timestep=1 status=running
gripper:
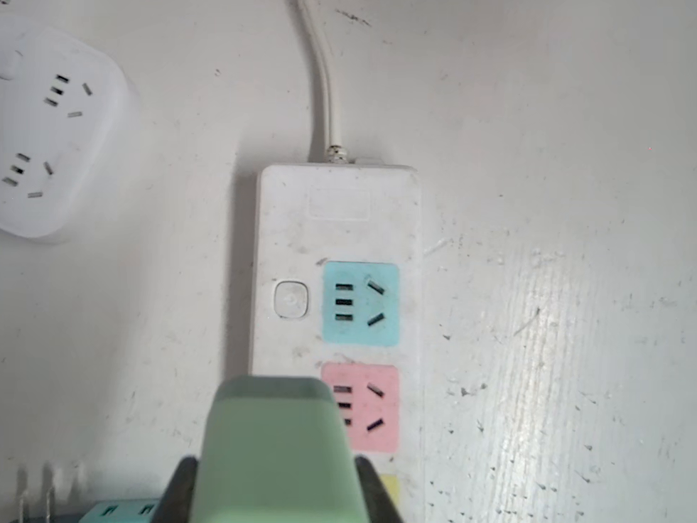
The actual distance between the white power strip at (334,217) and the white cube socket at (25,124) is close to 16.0 cm.
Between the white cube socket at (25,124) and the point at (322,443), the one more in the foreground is the point at (322,443).
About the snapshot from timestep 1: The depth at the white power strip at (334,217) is 22.5 cm.
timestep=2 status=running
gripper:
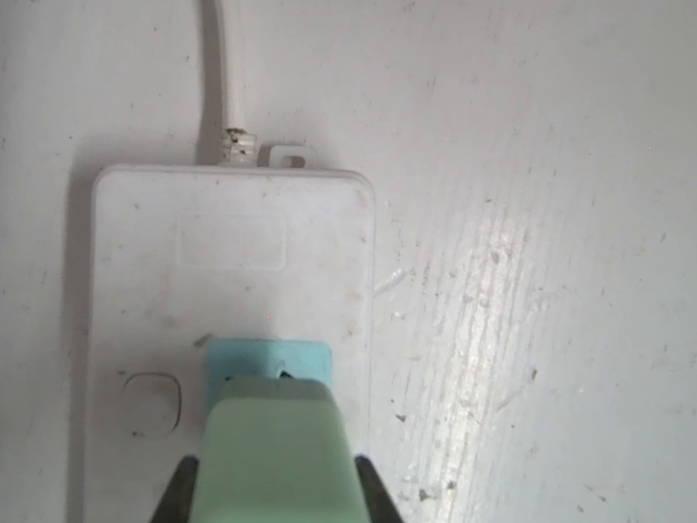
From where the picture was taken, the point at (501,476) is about 18.1 cm away.
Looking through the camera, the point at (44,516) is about 15.4 cm away.
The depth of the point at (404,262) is 16.8 cm.
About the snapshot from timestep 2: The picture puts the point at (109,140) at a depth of 14.5 cm.
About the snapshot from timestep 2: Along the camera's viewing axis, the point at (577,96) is 17.2 cm out.
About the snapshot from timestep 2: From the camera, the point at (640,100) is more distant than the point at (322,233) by 4.6 cm.
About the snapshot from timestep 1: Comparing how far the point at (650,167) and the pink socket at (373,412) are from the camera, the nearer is the pink socket at (373,412).
